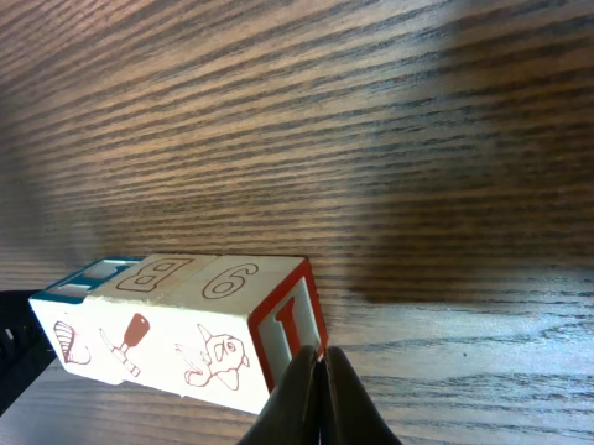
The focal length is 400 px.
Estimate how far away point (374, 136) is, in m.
0.09
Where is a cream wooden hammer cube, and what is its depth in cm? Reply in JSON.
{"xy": [191, 325], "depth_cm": 9.8}
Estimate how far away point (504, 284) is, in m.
0.09
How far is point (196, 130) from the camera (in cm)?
11.1
